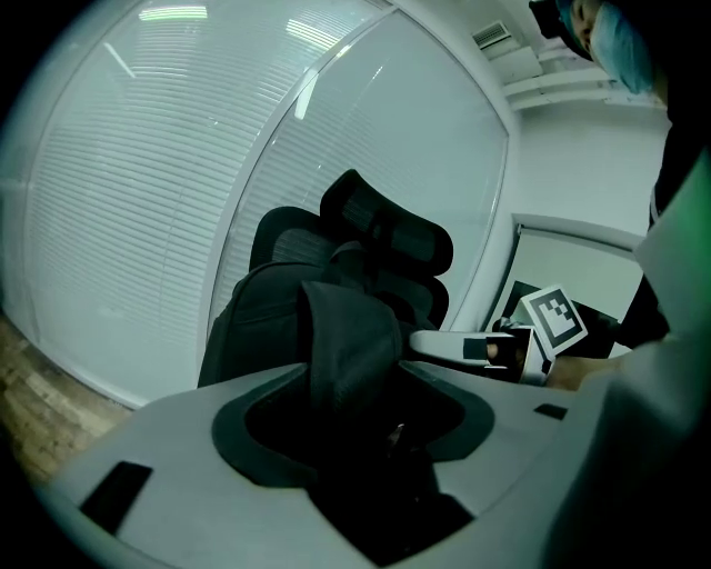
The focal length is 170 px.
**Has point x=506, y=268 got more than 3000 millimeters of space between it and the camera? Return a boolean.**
false

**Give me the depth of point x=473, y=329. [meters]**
about 1.099 meters

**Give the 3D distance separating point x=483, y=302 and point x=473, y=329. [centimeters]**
about 21.8 centimeters

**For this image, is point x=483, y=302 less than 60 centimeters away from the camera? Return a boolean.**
false

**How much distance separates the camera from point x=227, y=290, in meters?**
about 0.427 meters

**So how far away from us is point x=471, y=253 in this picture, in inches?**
about 33.5 inches

